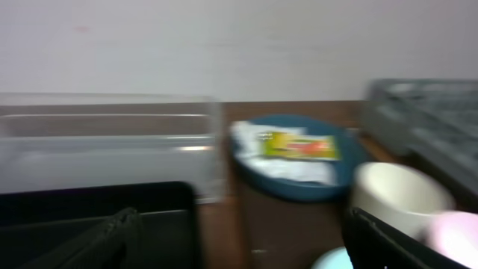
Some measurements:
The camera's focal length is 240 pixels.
In the left-right direction, the black tray seen at (x=45, y=217) is displaced from the claw by 226 mm left.
Looking down the gripper's axis, the fingertips are behind the black tray seen at (x=45, y=217) by 136 mm.
